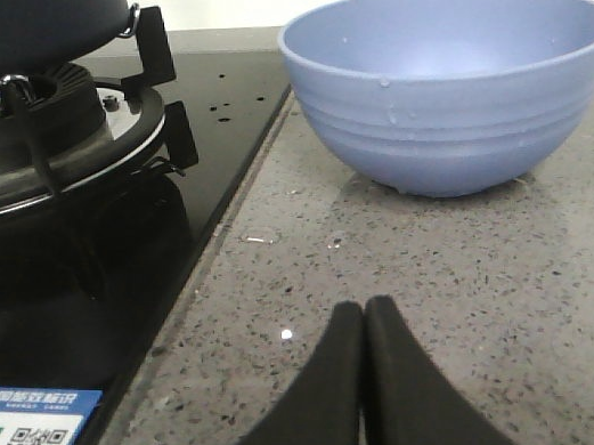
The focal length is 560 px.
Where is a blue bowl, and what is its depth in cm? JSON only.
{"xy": [454, 87], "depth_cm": 19.0}
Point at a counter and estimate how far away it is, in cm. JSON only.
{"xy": [545, 304], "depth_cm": 19.7}
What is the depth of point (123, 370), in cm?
17.9
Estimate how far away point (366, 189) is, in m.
0.27
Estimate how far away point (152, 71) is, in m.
0.37
